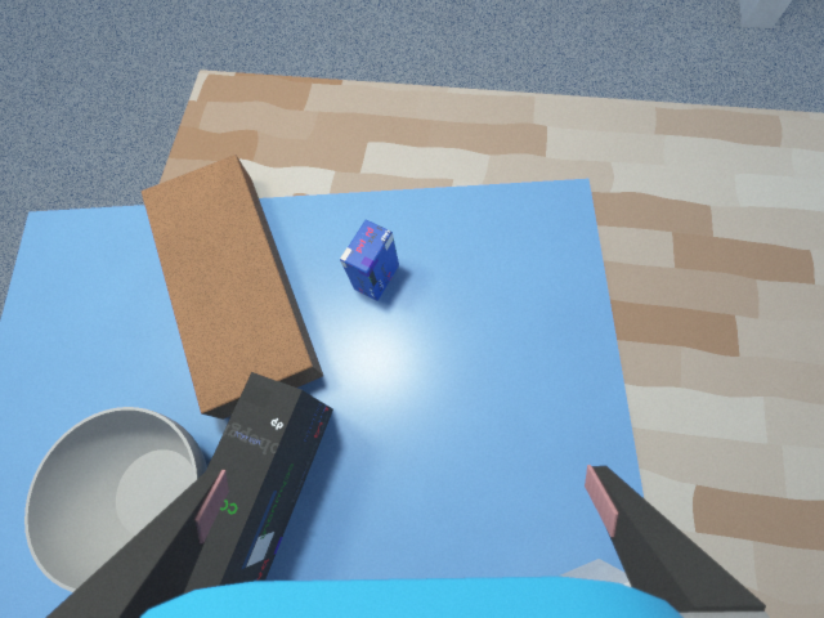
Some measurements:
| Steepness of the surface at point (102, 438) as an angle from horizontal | 67° |
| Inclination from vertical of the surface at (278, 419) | 90° |
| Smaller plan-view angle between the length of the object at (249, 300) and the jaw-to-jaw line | 68° |
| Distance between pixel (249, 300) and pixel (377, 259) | 10.0 cm |
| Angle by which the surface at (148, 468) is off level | 0° |
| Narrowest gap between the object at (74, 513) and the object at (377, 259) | 15.1 cm |
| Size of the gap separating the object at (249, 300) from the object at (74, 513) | 1.3 cm |
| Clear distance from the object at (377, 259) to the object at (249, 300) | 4.6 cm |
